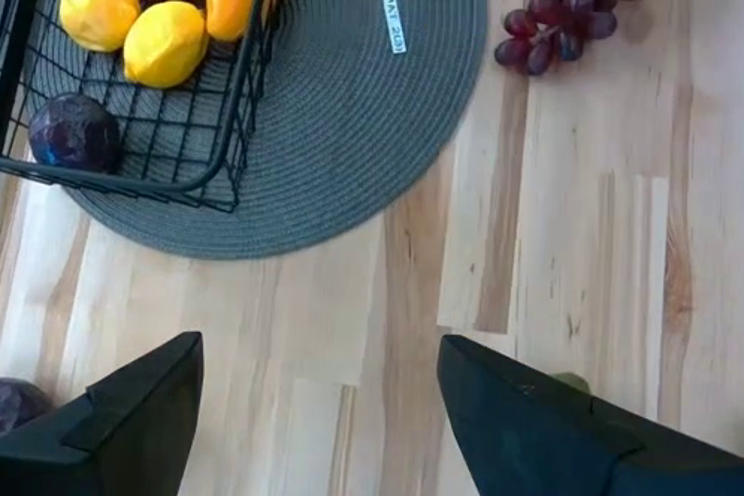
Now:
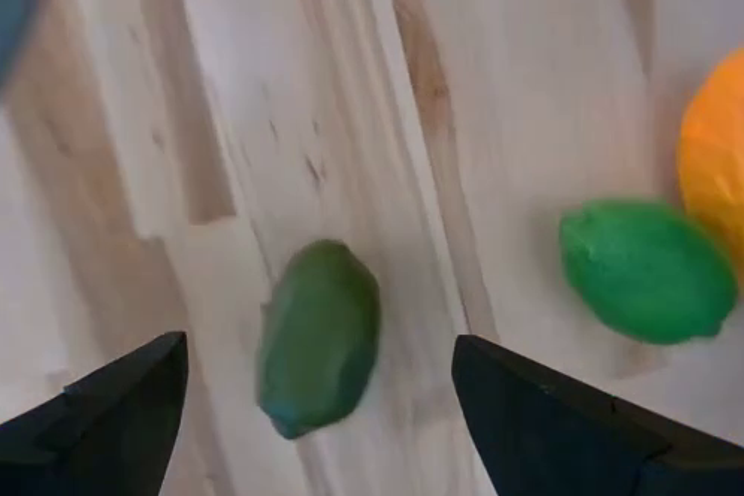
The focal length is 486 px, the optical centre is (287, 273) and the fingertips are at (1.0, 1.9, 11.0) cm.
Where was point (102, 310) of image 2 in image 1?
[394, 361]
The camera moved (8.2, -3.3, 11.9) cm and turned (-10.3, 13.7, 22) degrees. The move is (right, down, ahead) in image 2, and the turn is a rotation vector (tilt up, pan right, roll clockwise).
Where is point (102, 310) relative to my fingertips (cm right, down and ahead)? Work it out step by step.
Same point in image 1: (394, 361)
Lens distortion: small
Without the rotation = (394, 361) rotated by (10.3, -13.7, -22) degrees = (286, 250)
Shift in x = 286 - 102 = 184 px
Pixels from centre = 286 - 287 = -1 px
Depth = (focal length * move right - pixels from centre * move ahead) / shift = (486 * 8.2 - (-1) * 11.9) / 184 = (3985.2 - (-11.9)) / 184 = 3997.1 / 184 = 21.7 cm
Right of the camera = (x - centre x) * depth / focal length = (102 - 287) * 21.7 / 486 = -8.3 cm
Down from the camera = (y - centre y) * depth / focal length = (310 - 273) * 21.7 / 486 = 1.7 cm
Offset = (right, down, depth) - fingertips = (-8.3, 1.7, 21.7) - (1.0, 1.9, 11.0) = (-9.3, -0.2, 10.7) cm
Would closing now pinch that exact spot? no
